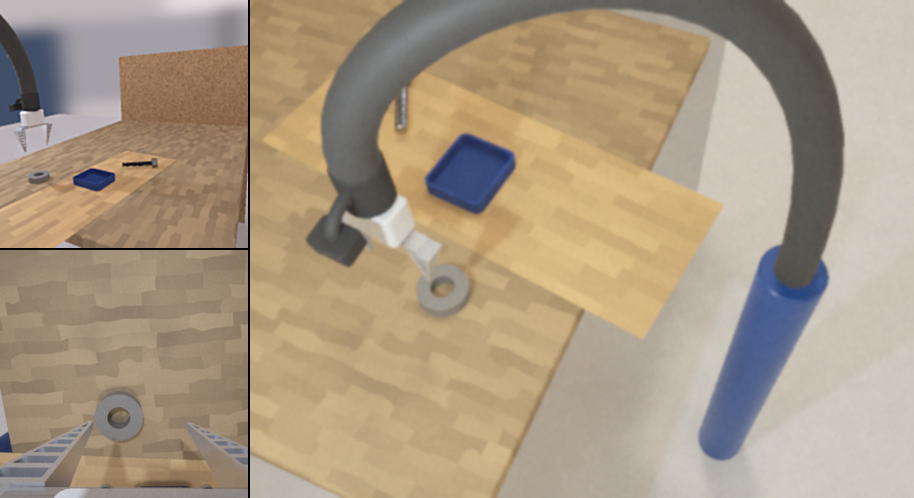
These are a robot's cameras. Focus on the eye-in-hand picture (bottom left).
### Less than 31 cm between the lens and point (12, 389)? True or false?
True

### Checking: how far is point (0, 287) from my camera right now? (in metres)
0.218 m

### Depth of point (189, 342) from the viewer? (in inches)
8.6 in

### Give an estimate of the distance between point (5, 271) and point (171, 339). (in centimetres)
24.1 cm

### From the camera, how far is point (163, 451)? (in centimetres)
24.1 cm

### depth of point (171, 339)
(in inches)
8.6 in

